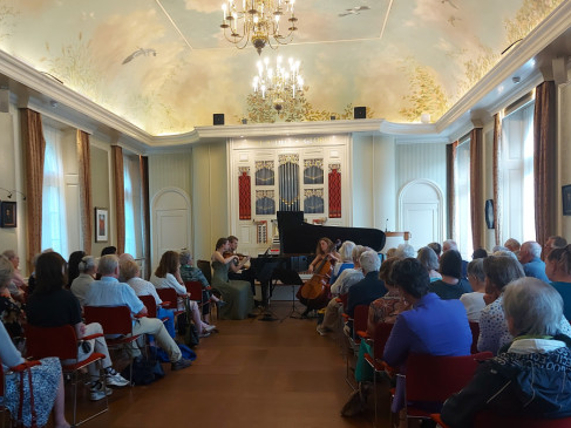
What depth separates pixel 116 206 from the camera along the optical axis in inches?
477

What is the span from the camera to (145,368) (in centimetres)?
504

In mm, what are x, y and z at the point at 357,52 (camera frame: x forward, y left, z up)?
(12683, -1825, 4160)

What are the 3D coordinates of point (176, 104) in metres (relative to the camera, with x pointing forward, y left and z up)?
(13.69, 3.10, 3.10)

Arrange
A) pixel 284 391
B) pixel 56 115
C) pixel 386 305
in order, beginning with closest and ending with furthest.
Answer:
pixel 386 305 < pixel 284 391 < pixel 56 115

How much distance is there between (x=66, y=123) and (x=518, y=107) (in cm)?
874

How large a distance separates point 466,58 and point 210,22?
5677mm

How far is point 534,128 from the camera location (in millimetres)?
8121

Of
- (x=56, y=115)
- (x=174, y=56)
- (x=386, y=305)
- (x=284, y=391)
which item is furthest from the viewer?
(x=174, y=56)

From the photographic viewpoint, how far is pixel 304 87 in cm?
1349

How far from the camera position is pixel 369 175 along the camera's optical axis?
1304 cm

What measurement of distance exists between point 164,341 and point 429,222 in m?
9.97

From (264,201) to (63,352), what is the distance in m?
9.27

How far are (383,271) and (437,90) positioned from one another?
32.2ft

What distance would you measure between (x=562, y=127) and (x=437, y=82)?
17.2 ft

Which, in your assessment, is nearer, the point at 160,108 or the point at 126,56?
the point at 126,56

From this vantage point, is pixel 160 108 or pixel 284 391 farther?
pixel 160 108

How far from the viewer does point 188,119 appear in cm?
1380

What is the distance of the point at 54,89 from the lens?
839 cm

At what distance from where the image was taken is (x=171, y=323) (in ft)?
19.9

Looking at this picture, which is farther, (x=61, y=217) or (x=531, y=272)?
(x=61, y=217)

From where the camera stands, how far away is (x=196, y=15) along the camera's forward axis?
1078 centimetres

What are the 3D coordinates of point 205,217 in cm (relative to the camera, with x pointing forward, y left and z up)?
(1348, 223, -10)
